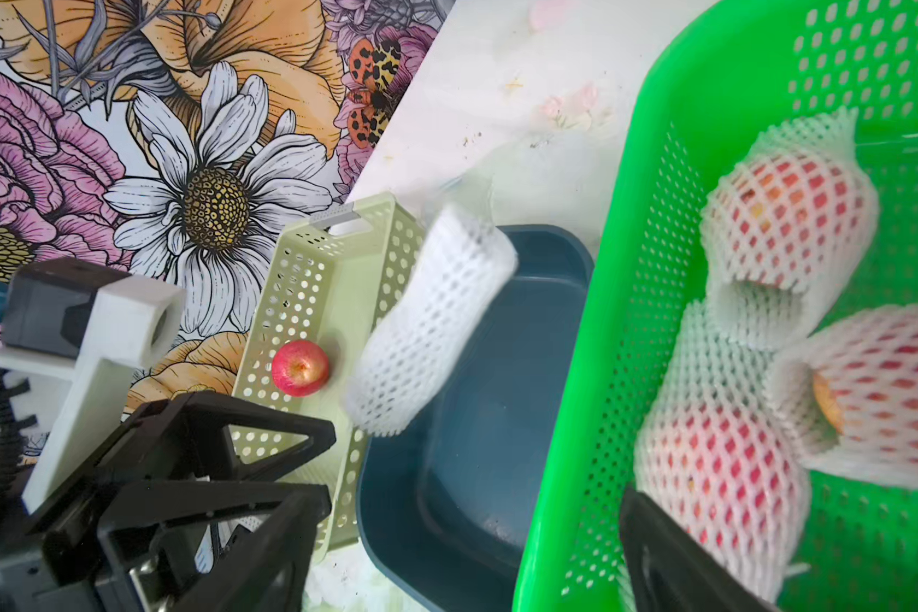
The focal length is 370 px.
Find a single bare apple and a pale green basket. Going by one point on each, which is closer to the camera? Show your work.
Single bare apple: pixel (301, 367), depth ≈ 41.4 cm
Pale green basket: pixel (305, 274), depth ≈ 48.2 cm
Compare the depths: 41.4 < 48.2
Answer: single bare apple
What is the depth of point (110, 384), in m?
0.158
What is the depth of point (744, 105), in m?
0.229
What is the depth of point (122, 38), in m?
0.381
